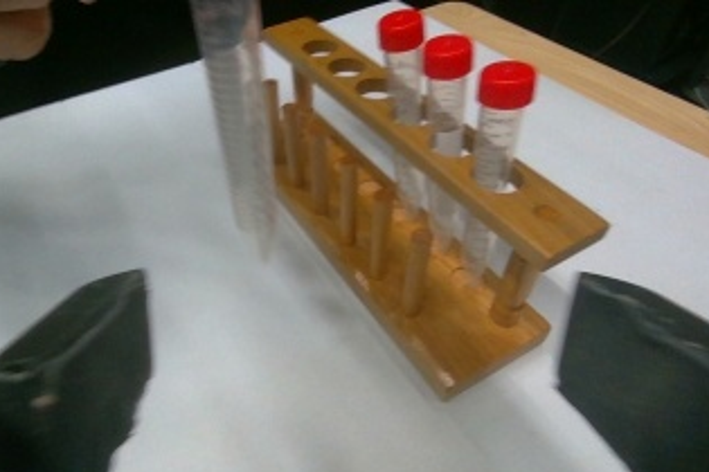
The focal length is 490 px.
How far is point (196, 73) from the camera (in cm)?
46.6
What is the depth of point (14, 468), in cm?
6.2
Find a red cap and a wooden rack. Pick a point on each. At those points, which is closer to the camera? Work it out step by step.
Red cap: pixel (507, 82), depth ~ 17.8 cm
Wooden rack: pixel (462, 324), depth ~ 24.8 cm
Compare the depths: 17.8 < 24.8
Closer to the camera: red cap
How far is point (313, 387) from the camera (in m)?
0.245
